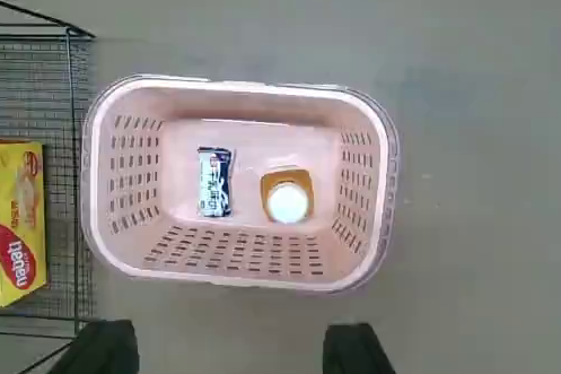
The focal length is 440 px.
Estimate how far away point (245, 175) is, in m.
0.58
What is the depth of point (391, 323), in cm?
60.3
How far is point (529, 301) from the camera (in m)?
0.59
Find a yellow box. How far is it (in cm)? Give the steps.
Pixel: (6, 218)
Opposite edges: (5, 140), (12, 304)
Apparent span = √((12 − 5)² + (304 − 140)²) = 164 px
Physical span ≈ 20.3 cm
Depth = focal length × physical span ÷ apparent span = 440 × 20.3 ÷ 164 = 54.5 cm
